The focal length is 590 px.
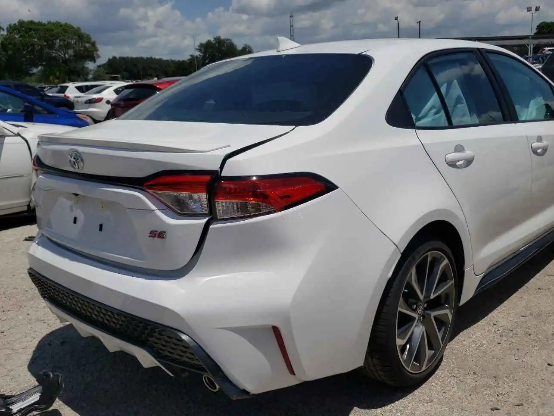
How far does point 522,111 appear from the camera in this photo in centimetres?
370

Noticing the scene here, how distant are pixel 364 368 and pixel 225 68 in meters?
1.83

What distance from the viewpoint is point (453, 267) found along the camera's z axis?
2898mm

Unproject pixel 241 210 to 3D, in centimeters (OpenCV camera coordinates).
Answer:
(-12, 1, 212)

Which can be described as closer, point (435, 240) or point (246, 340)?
point (246, 340)

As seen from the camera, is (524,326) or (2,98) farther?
(2,98)

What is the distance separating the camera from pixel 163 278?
7.28ft

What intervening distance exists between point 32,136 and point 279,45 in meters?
3.63

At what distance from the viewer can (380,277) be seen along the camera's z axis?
2371 mm

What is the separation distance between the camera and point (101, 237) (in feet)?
8.03

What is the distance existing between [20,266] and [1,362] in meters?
1.74

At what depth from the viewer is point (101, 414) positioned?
2759 millimetres

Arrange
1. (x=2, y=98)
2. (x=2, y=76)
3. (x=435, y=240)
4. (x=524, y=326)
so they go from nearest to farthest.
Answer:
(x=435, y=240)
(x=524, y=326)
(x=2, y=98)
(x=2, y=76)

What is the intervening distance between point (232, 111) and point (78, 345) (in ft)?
5.69

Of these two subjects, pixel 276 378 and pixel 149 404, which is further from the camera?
pixel 149 404

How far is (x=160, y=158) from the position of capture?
86.5 inches

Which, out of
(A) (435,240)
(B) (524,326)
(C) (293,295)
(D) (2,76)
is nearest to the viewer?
(C) (293,295)

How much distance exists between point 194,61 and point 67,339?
2936 inches

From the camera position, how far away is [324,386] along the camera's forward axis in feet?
9.48

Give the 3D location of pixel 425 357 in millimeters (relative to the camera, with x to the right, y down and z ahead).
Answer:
(703, 706, 2762)

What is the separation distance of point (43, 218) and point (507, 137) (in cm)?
249

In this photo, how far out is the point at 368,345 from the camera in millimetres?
2501

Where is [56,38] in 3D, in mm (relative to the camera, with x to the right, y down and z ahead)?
(-29788, -22916, 81631)
